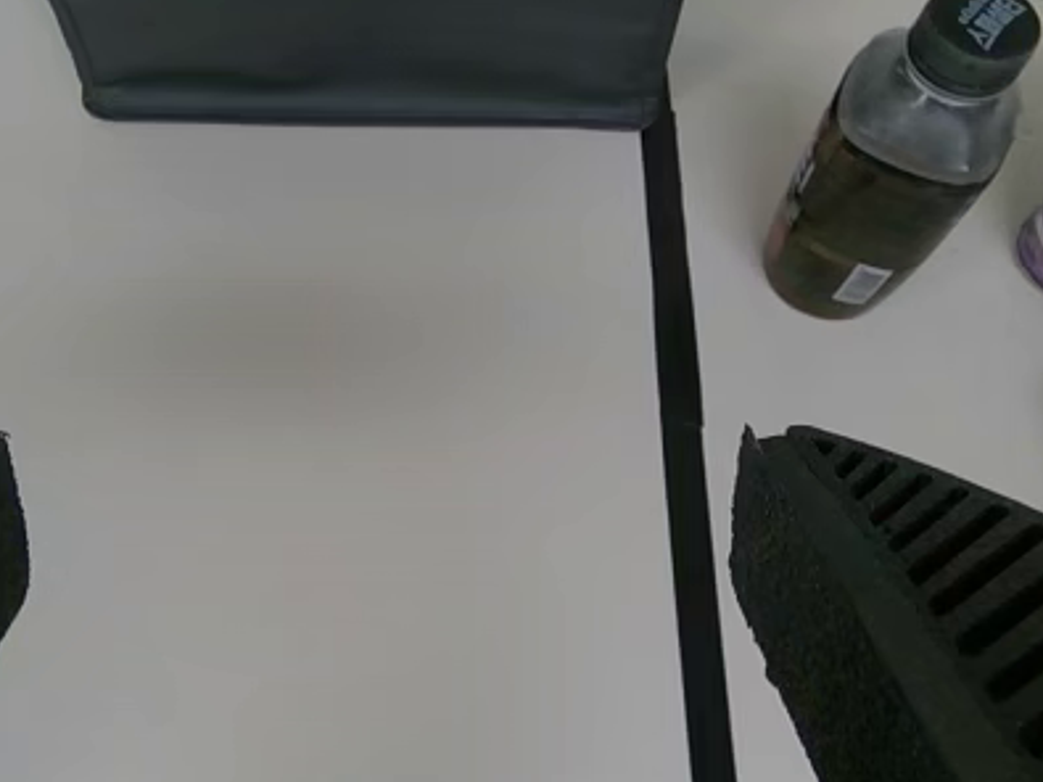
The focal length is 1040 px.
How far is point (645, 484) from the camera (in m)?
0.460
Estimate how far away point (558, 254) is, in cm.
51.0
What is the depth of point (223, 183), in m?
0.525
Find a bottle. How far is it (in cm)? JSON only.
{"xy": [917, 128], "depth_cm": 38.2}
